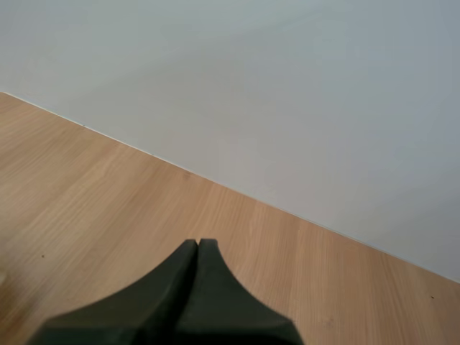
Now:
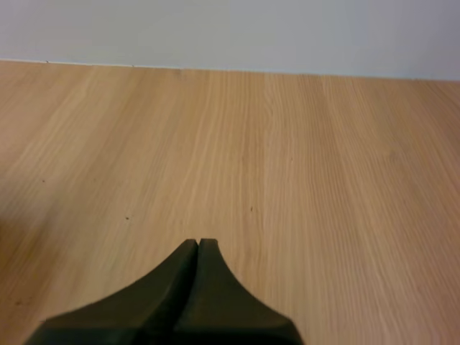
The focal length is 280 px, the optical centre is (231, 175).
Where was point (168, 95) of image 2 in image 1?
[172, 197]
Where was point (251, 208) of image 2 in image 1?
hidden
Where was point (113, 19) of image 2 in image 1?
[151, 122]
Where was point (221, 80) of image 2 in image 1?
[219, 195]
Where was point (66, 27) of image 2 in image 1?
[111, 112]
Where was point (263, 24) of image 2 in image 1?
[267, 169]
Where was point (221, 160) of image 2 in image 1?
hidden
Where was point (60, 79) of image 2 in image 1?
[89, 147]
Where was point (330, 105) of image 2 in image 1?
[298, 252]
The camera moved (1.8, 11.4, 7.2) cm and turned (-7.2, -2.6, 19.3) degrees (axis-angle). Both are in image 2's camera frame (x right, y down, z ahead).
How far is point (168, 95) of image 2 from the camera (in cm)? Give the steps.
Same point in image 1: (172, 197)
Lens distortion: small
Corrected for the turn = (172, 197) rotated by (7.2, 2.6, -19.3) degrees = (190, 178)
Disparity in y = 178 − 95 = 83 px
Pixels from centre = 178 − 175 = 3 px
Depth = (focal length × move down − pixels from centre × move ahead) / disparity = (280 × 11.4 − 3 × 7.2) / 83 = (3192 − 21.6) / 83 = 3170.4 / 83 = 38.2 cm
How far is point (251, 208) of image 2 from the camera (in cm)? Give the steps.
Same point in image 1: hidden, so can't triangulate
Depth ≈ 25.9 cm
